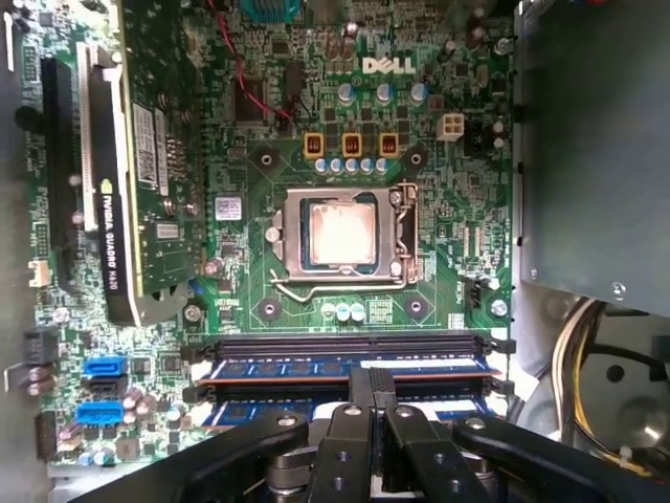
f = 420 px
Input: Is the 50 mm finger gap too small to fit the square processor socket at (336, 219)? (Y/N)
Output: N
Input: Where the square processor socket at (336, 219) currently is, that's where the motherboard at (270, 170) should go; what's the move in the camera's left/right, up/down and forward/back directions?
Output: 33 mm to the right, 25 mm down, 3 mm back
